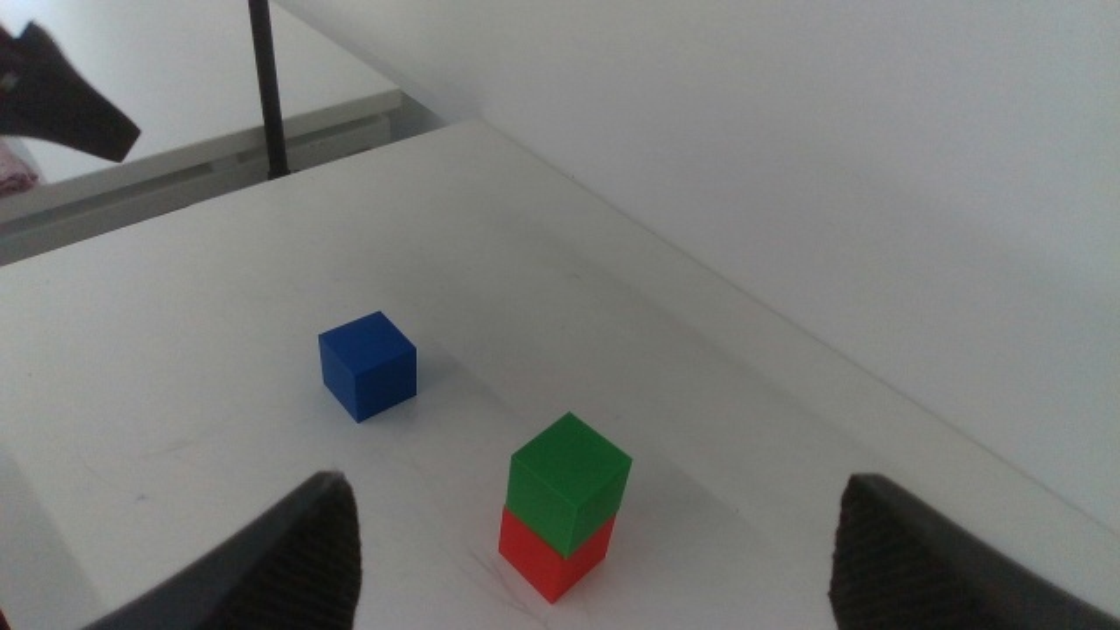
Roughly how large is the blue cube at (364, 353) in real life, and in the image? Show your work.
True size ≈ 6.9 cm
Endpoints: (350, 324), (390, 407)
Size in pixels = sqrt((390 - 350)^2 + (407 - 324)^2) = 92 px
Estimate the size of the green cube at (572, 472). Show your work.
True size ≈ 6.8 cm
Endpoints: (527, 524), (604, 437)
Size in pixels = sqrt((604 - 527)^2 + (524 - 437)^2) = 116 px
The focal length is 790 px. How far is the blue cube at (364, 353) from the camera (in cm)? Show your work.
Distance from the camera = focal length * true size / size in pixels = 790 * 6.9 / 92 = 59.2 cm
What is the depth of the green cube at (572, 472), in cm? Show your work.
Distance from the camera = focal length * true size / size in pixels = 790 * 6.8 / 116 = 46.3 cm
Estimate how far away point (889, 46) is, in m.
0.571
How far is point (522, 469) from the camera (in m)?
0.449
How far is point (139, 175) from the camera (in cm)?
76.9
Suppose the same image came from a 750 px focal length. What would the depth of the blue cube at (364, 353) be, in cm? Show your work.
Distance from the camera = focal length * true size / size in pixels = 750 * 6.9 / 92 = 56.2 cm
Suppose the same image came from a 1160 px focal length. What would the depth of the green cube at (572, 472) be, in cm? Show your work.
Distance from the camera = focal length * true size / size in pixels = 1160 * 6.8 / 116 = 68.0 cm
